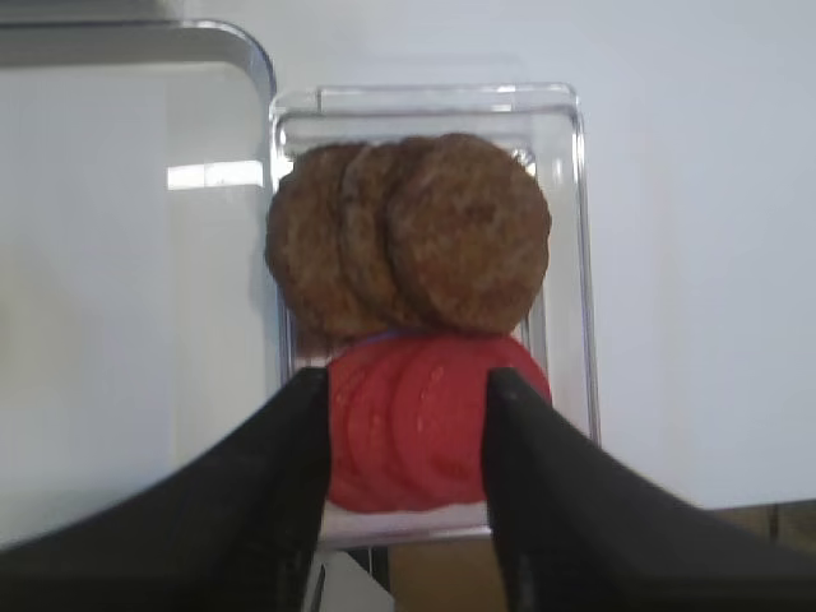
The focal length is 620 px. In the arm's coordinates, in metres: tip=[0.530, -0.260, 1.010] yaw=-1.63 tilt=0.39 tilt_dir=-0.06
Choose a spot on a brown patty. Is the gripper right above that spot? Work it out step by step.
Brown patty: at (468, 219)
Where the gripper would land: (406, 346)
Offset right in the image ≈ 0.026 m
Offset up in the image ≈ 0.056 m
Image right, in the arm's axes = (cos(yaw), sin(yaw)) = (cos(-1.63), sin(-1.63)) = (-0.059, -0.998)
Image up, in the arm's axes = (-sin(yaw), cos(yaw)) = (0.998, -0.059)
Move = offset right × image right + offset up × image up = 0.026 × (-0.059, -0.998) + 0.056 × (0.998, -0.059) = (0.054, -0.029) m
Target = tip + move = (0.530, -0.260) + (0.054, -0.029) = (0.584, -0.289) m
Distance to move = √(0.054² + (-0.029)²) = 0.061 m
Lined up (within 0.02 m)? 0.061 ≥ 0.02, so no
